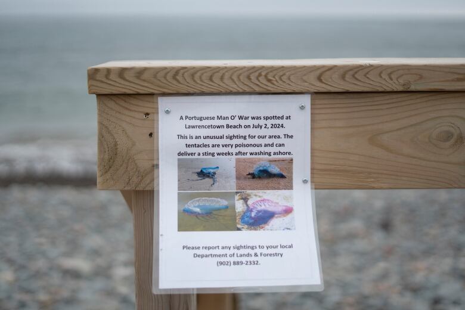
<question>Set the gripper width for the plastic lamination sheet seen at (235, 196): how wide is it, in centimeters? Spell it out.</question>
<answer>twenty-three centimetres</answer>
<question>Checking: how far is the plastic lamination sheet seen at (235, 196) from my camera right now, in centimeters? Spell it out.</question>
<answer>one hundred thirteen centimetres</answer>
